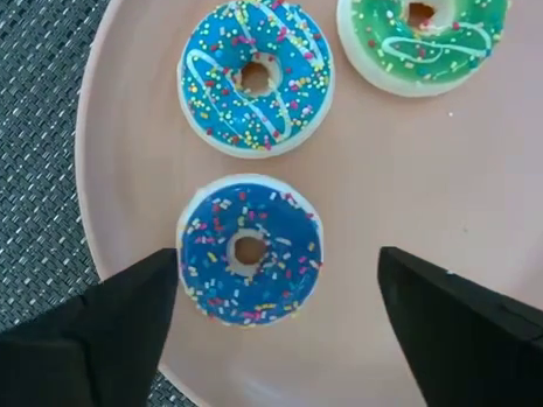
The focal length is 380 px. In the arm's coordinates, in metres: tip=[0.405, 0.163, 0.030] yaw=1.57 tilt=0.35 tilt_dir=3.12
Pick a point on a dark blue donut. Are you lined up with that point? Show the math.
Dark blue donut: at (250, 252)
Going straight down, the gripper lands at: (280, 264)
Offset right in the picture ~ -0.009 m
Offset up in the picture ~ 0.003 m
Picture right, in the arm's axes = (cos(yaw), sin(yaw)) = (cos(1.57), sin(1.57)) = (0.001, 1.000)
Picture up, in the arm's axes = (-sin(yaw), cos(yaw)) = (-1.000, 0.001)
Move = offset right * picture right + offset up * picture up = -0.009 * (0.001, 1.000) + 0.003 * (-1.000, 0.001) = (-0.003, -0.009) m
New position = tip + move = (0.405, 0.163) + (-0.003, -0.009) = (0.402, 0.154) m
Distance to move = sqrt((-0.003)**2 + (-0.009)**2) = 0.009 m
Lined up (within 0.02 m)? 0.009 < 0.02, so yes
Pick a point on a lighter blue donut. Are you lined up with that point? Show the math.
Lighter blue donut: at (255, 74)
Going straight down, the gripper lands at: (280, 264)
Offset right in the picture ~ -0.007 m
Offset up in the picture ~ 0.059 m
Picture right, in the arm's axes = (cos(yaw), sin(yaw)) = (cos(1.57), sin(1.57)) = (0.001, 1.000)
Picture up, in the arm's axes = (-sin(yaw), cos(yaw)) = (-1.000, 0.001)
Move = offset right * picture right + offset up * picture up = -0.007 * (0.001, 1.000) + 0.059 * (-1.000, 0.001) = (-0.059, -0.007) m
New position = tip + move = (0.405, 0.163) + (-0.059, -0.007) = (0.346, 0.156) m
Distance to move = sqrt((-0.059)**2 + (-0.007)**2) = 0.059 m
Lined up (within 0.02 m)? 0.059 >= 0.02, so no
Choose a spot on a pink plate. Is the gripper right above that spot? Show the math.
Pink plate: at (524, 186)
Going straight down, the gripper lands at: (280, 264)
Offset right in the picture ~ 0.087 m
Offset up in the picture ~ 0.024 m
Picture right, in the arm's axes = (cos(yaw), sin(yaw)) = (cos(1.57), sin(1.57)) = (0.001, 1.000)
Picture up, in the arm's axes = (-sin(yaw), cos(yaw)) = (-1.000, 0.001)
Move = offset right * picture right + offset up * picture up = 0.087 * (0.001, 1.000) + 0.024 * (-1.000, 0.001) = (-0.024, 0.087) m
New position = tip + move = (0.405, 0.163) + (-0.024, 0.087) = (0.381, 0.250) m
Distance to move = sqrt((-0.024)**2 + 0.087**2) = 0.090 m
Lined up (within 0.02 m)? 0.090 >= 0.02, so no
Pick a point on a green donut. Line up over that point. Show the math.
Green donut: at (422, 37)
Going straight down, the gripper lands at: (280, 264)
Offset right in the picture ~ 0.042 m
Offset up in the picture ~ 0.067 m
Picture right, in the arm's axes = (cos(yaw), sin(yaw)) = (cos(1.57), sin(1.57)) = (0.001, 1.000)
Picture up, in the arm's axes = (-sin(yaw), cos(yaw)) = (-1.000, 0.001)
Move = offset right * picture right + offset up * picture up = 0.042 * (0.001, 1.000) + 0.067 * (-1.000, 0.001) = (-0.067, 0.042) m
New position = tip + move = (0.405, 0.163) + (-0.067, 0.042) = (0.338, 0.205) m
Distance to move = sqrt((-0.067)**2 + 0.042**2) = 0.079 m
Lined up before moving (within 0.02 m)? 0.079 >= 0.02, so no
